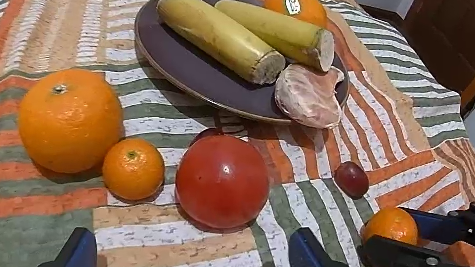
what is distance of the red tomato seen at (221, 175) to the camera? 5.6 inches
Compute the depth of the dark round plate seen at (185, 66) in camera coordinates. 9.0 inches
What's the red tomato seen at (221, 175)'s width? 1.9 inches
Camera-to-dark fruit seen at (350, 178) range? 7.5 inches
